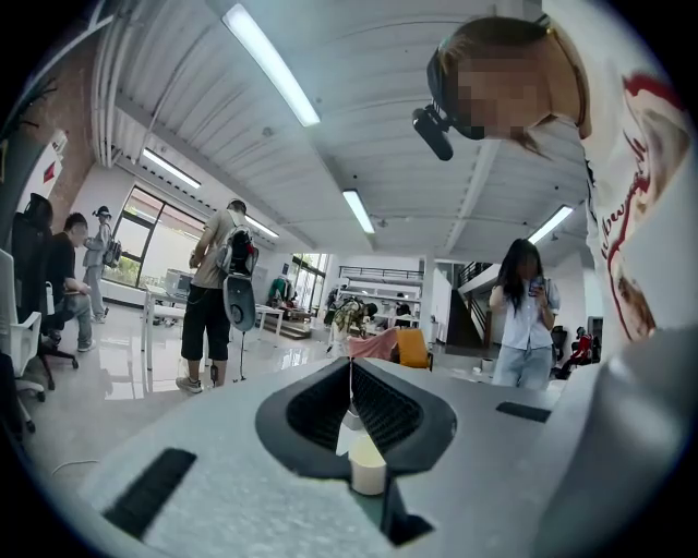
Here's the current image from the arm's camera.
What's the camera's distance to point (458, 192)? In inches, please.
80.8 in

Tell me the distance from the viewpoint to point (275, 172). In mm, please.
2291 mm

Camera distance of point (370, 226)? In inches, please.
114.8 in

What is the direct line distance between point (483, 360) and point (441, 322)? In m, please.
2.350 m

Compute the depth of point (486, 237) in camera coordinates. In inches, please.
113.6 in

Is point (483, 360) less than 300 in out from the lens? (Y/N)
Y

